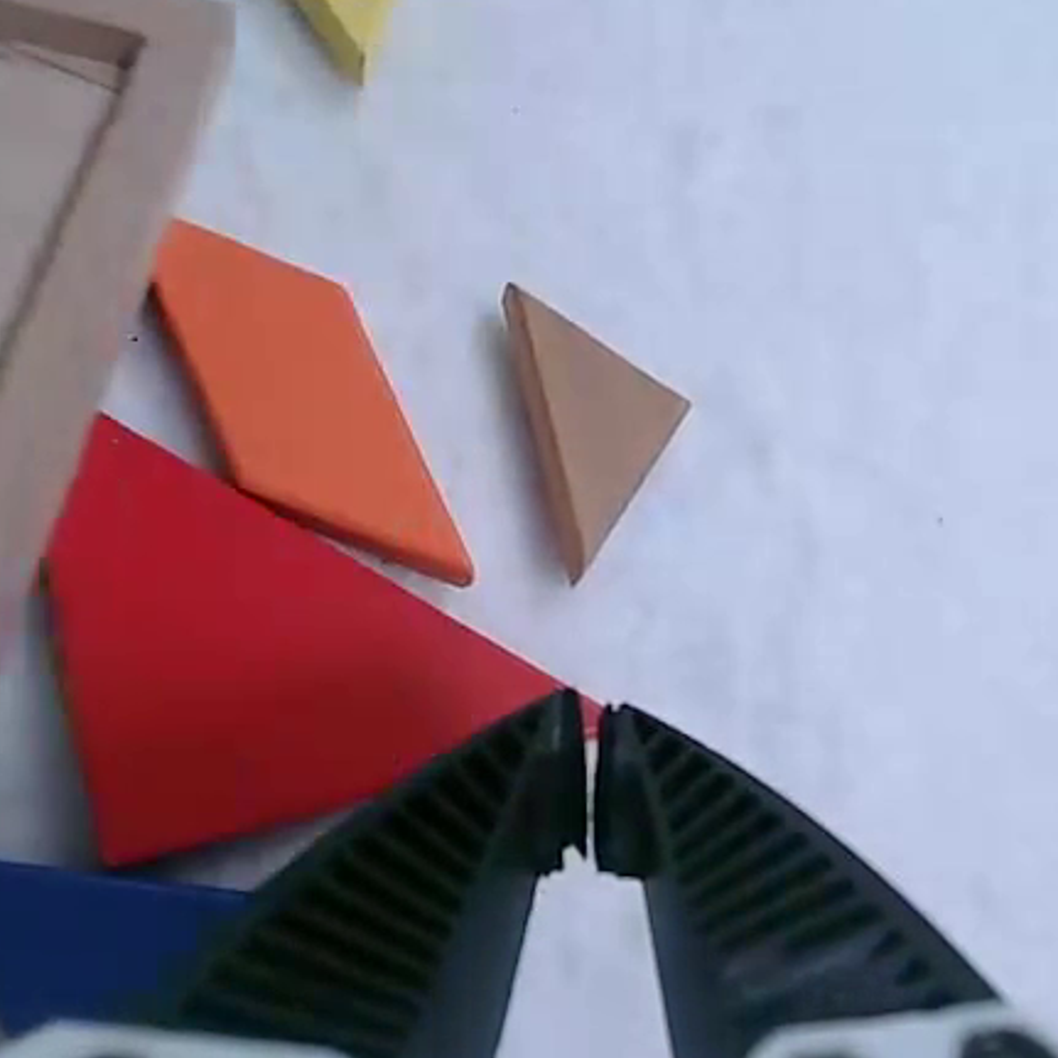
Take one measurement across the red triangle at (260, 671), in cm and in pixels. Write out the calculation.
Real span ≈ 4.3 cm
Opposite edges: (153, 859), (332, 546)
Span in the image = √((332 - 153)² + (859 - 546)²) = 361 px
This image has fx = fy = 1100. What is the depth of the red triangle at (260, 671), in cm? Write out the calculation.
Depth = focal length · real span / span in the image = 1100 · 4.3 / 361 = 13.1 cm
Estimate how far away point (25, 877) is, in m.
0.12
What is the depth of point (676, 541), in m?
0.16
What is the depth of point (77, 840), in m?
0.14
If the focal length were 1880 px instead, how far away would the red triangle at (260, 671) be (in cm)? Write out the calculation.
Depth = focal length · real span / span in the image = 1880 · 4.3 / 361 = 22.4 cm
